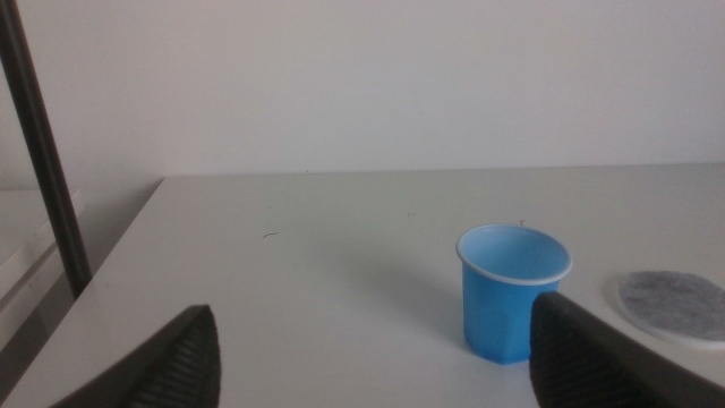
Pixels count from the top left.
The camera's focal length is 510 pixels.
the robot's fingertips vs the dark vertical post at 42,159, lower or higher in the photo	Lower.
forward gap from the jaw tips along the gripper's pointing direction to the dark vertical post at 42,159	27.8 cm.
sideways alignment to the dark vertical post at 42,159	Left by 24.5 cm.
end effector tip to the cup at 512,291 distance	20.9 cm.
